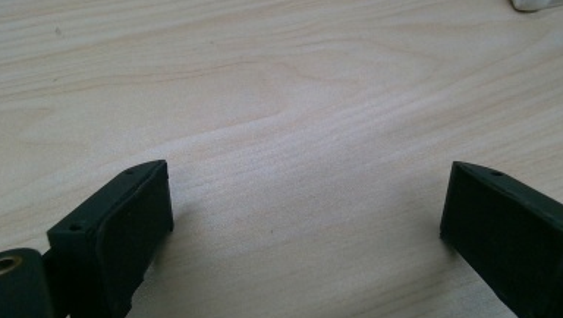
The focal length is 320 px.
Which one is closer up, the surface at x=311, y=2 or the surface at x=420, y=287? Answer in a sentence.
That would be the surface at x=420, y=287.

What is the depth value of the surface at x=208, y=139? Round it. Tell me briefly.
12 centimeters from the camera.

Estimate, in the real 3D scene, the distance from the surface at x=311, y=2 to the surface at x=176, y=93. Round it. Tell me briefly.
Just about 8 centimeters.

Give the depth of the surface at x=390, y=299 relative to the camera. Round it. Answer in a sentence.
It's roughly 9 centimeters from the lens.

